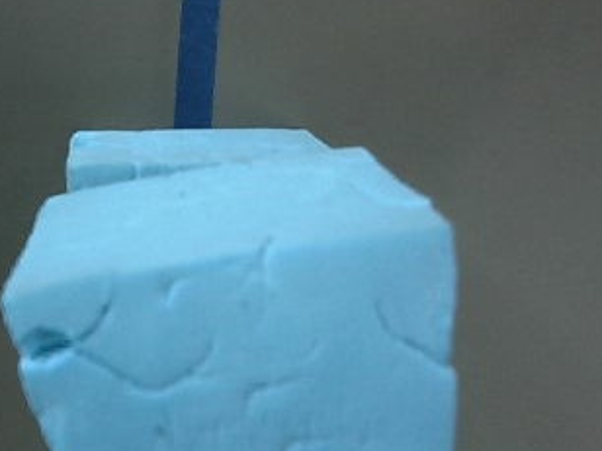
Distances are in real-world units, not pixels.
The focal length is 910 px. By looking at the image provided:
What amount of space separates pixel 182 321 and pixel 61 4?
13.0 cm

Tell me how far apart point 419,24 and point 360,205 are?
123mm

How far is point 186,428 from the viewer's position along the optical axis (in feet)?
0.412

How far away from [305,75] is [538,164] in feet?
0.223

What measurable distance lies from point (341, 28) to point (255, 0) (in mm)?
24

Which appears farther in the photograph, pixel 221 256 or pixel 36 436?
pixel 36 436

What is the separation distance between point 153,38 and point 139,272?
0.124 metres

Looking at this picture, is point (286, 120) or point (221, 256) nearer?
point (221, 256)

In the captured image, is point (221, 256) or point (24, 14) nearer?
point (221, 256)

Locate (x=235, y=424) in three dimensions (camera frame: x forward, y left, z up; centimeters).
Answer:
(12.7, 0.9, -2.7)

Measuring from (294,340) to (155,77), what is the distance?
124 millimetres

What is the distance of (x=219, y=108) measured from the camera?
0.235 m

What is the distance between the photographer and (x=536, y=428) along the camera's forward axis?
0.892 ft

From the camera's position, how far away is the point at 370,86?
0.791 ft

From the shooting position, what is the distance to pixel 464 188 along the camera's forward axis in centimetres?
25.2

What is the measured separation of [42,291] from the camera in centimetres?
11.6

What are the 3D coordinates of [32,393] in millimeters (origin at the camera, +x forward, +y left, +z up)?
(121, 36, -23)

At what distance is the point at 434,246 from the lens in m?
0.124

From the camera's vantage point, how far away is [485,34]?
0.799 feet

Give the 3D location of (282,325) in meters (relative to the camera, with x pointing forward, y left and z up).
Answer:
(0.123, 0.003, -0.013)

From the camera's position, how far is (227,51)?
0.232m

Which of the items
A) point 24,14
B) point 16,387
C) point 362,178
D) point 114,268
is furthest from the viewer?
point 16,387

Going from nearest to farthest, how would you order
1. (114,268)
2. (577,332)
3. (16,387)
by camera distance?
(114,268) < (16,387) < (577,332)
